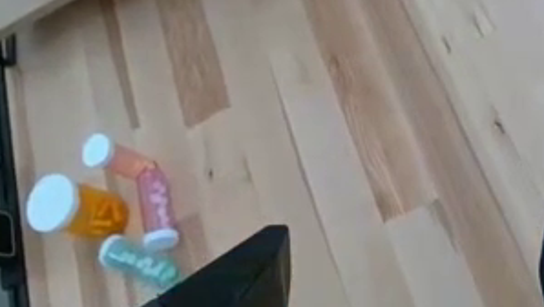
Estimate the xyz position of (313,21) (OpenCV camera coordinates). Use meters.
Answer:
(0.036, -0.111, 0.496)

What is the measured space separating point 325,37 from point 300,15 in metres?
0.04

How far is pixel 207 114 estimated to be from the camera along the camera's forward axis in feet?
1.70

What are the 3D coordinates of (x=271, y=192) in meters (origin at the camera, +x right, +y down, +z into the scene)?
(0.001, 0.031, 0.467)

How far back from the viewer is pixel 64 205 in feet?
1.54

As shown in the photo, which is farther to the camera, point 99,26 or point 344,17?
point 99,26

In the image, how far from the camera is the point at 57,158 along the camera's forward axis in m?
0.58

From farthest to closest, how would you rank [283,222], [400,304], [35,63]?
[35,63] → [283,222] → [400,304]

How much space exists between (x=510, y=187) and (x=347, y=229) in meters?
0.12

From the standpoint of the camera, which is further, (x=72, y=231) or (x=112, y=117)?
(x=112, y=117)

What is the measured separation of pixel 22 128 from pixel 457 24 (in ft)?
1.41

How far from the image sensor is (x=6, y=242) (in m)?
0.55

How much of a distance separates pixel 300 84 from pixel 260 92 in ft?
0.12

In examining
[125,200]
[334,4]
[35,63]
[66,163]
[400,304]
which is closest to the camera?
[400,304]

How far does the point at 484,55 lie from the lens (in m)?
0.42

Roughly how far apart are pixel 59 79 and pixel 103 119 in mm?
80

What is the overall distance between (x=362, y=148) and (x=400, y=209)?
0.184 feet

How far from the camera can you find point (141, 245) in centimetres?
50.3

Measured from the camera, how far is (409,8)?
18.00 inches

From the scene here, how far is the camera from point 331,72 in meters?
0.47

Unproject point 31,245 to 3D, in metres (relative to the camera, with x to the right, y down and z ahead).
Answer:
(-0.212, 0.083, 0.565)

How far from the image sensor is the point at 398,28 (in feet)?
1.50

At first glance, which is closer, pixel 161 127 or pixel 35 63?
pixel 161 127
